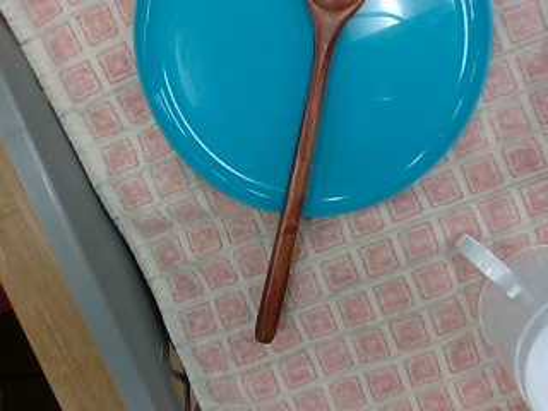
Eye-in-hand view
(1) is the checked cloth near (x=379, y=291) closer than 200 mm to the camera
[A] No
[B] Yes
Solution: A
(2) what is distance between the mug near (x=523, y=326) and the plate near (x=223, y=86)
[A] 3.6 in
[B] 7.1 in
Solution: B
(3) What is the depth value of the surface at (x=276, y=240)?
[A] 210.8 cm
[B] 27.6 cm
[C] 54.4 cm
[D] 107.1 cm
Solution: B
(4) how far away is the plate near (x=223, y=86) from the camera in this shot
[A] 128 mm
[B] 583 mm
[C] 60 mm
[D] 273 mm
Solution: D
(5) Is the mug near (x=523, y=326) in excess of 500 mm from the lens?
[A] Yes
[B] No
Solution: B
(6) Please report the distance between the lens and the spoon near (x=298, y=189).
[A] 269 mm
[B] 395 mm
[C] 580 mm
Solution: A
